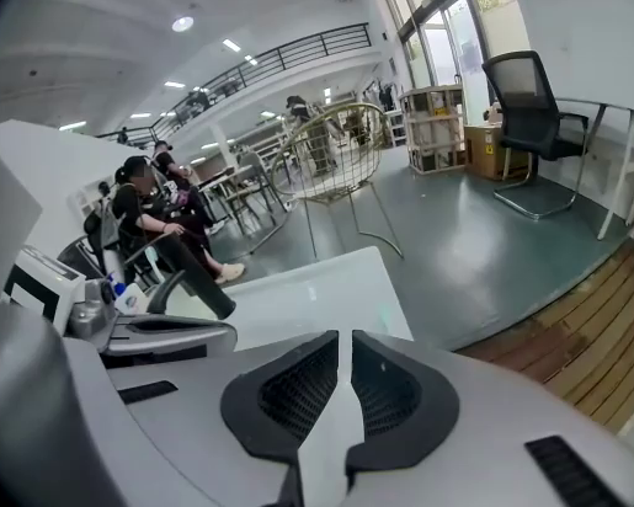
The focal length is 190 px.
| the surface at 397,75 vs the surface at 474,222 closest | the surface at 474,222 |
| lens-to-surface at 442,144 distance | 1.5 m |
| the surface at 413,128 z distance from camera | 1.5 m |
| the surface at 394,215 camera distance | 1.3 m |
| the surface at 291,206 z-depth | 2.2 m |
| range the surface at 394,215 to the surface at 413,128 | 1.2 m |
